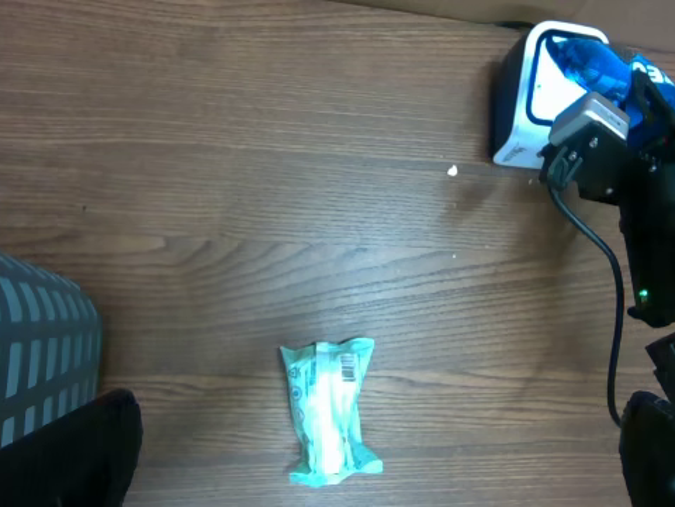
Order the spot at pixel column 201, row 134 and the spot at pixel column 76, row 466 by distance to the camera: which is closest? spot at pixel column 76, row 466
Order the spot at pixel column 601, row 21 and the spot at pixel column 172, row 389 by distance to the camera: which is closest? spot at pixel column 172, row 389
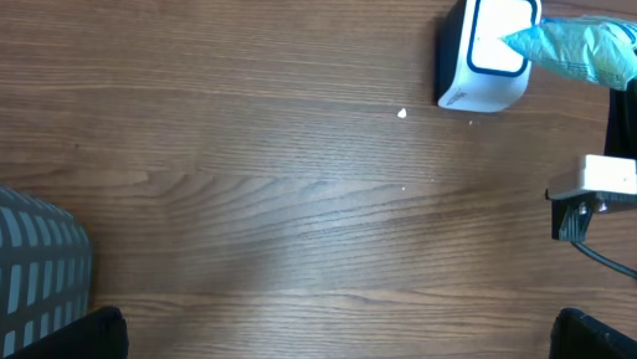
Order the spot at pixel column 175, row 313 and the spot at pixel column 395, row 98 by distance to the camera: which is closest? spot at pixel column 175, row 313
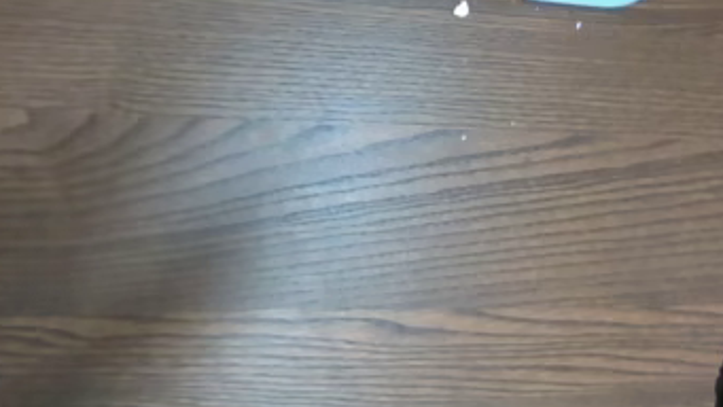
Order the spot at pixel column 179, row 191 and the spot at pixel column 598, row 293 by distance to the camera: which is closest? spot at pixel column 179, row 191
